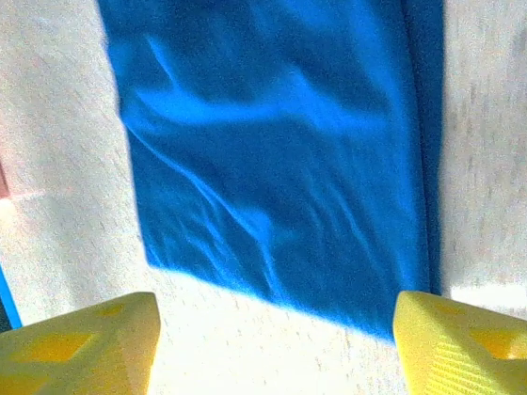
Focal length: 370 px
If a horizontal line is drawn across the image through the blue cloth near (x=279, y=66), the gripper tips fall below it.
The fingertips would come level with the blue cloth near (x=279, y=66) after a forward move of 16 centimetres.
